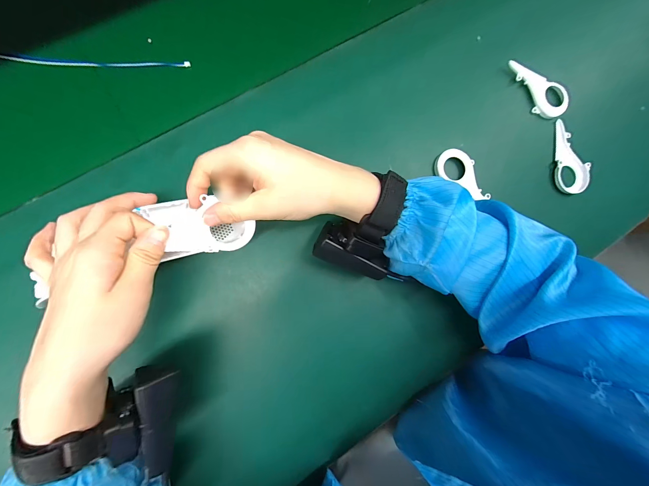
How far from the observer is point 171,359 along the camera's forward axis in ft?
0.922

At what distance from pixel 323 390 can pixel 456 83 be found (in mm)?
403

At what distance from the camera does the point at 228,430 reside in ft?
0.955

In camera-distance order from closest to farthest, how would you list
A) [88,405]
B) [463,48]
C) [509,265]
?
[88,405]
[509,265]
[463,48]

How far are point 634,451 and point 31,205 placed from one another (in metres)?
0.506

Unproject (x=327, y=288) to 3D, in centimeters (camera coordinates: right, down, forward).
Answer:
(0.4, 5.2, 31.8)

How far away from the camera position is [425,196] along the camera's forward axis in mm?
234

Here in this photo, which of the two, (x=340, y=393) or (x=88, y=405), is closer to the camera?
(x=88, y=405)

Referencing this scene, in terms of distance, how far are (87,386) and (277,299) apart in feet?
0.550

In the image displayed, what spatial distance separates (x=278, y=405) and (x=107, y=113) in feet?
1.245

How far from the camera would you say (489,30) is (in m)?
0.352

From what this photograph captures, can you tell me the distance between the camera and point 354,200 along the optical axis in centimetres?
22.4

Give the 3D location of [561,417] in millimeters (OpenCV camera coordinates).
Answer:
(174, 128, 205)

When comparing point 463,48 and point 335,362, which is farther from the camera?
point 463,48

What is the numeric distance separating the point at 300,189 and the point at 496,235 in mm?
178

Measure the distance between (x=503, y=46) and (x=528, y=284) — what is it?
307mm

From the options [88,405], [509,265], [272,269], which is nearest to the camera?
[88,405]

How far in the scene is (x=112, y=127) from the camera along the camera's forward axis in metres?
0.325

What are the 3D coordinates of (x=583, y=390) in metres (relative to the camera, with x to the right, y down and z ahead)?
(0.175, 0.100, 0.189)

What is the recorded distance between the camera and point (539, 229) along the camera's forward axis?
25.6 centimetres

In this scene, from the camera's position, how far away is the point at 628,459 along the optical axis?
16.3 centimetres

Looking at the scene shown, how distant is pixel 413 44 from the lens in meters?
0.342
